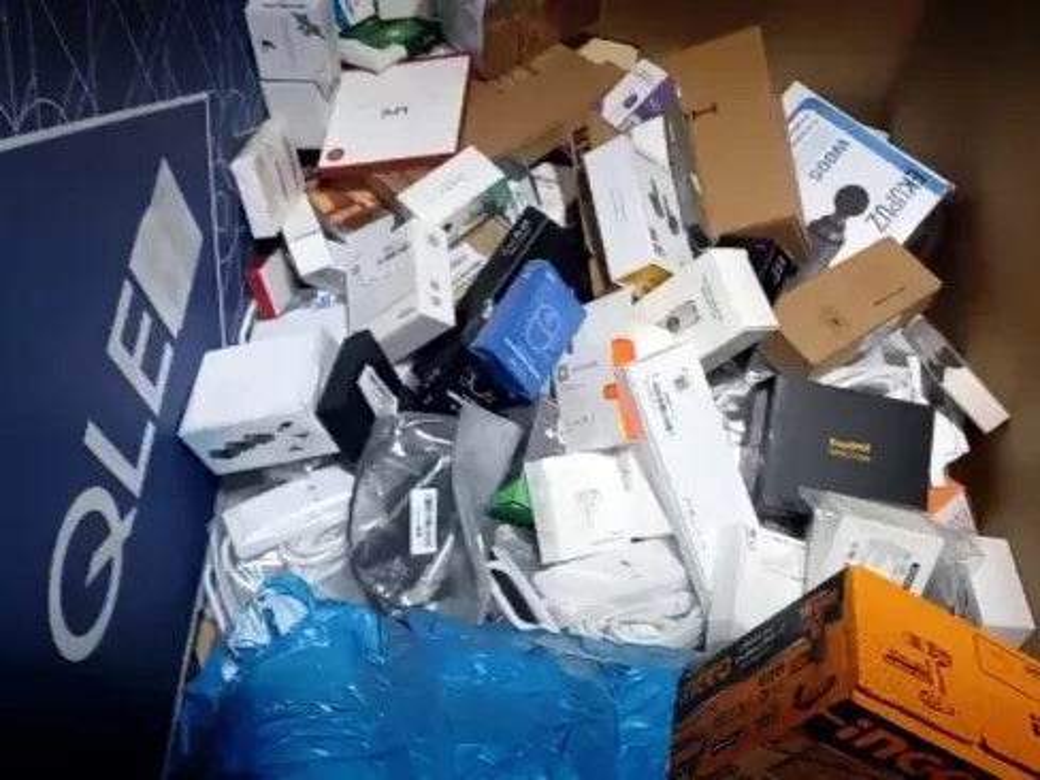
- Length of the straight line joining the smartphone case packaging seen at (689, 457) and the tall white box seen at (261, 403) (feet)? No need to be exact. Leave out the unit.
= 1
